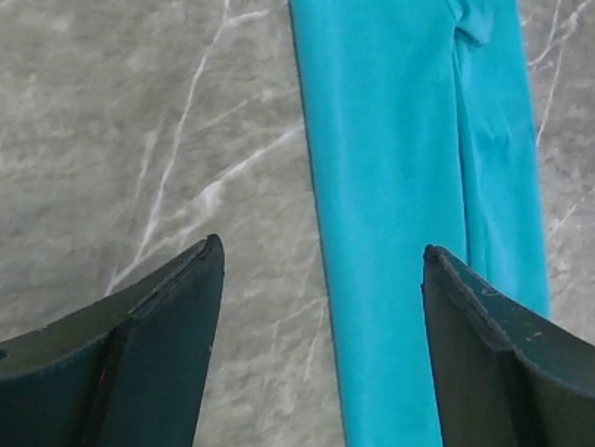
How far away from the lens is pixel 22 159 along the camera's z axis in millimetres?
264

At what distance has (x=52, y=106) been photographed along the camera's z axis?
26.8cm

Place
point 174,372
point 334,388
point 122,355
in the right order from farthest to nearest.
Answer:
point 334,388 → point 174,372 → point 122,355

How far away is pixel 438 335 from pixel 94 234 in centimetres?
20.4

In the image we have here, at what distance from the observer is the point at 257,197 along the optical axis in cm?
33.2

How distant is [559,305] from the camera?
0.517 m

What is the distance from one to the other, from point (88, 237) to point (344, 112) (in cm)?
15.8

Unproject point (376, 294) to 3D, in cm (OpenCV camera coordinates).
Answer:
(5.2, 4.6, 37.4)

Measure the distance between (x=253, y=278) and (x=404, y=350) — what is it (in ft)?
0.416

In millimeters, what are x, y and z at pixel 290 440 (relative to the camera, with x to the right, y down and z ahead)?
(-4, 132, 361)

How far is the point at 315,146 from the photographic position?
13.47 inches

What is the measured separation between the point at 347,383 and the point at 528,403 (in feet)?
1.050

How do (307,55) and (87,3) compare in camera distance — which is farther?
(307,55)

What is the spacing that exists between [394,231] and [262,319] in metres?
0.103

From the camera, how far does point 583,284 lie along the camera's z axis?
1.768 feet

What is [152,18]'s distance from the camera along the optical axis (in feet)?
0.942

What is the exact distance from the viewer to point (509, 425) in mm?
72

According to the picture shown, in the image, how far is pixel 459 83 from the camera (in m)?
0.392

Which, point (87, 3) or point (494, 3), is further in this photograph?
point (494, 3)

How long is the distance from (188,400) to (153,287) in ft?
0.097

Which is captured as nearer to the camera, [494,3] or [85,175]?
[85,175]

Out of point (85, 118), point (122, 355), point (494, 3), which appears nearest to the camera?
point (122, 355)

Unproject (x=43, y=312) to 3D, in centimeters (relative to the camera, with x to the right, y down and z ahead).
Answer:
(-11.6, 4.0, 27.6)
